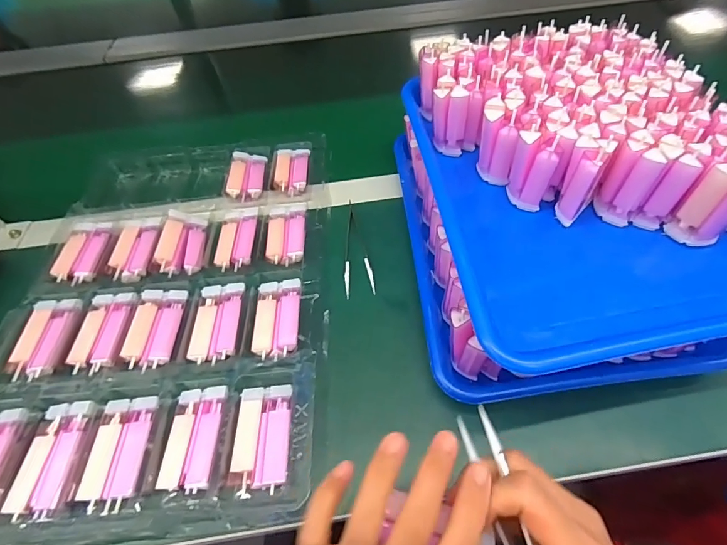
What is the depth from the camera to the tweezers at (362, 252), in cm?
42.2
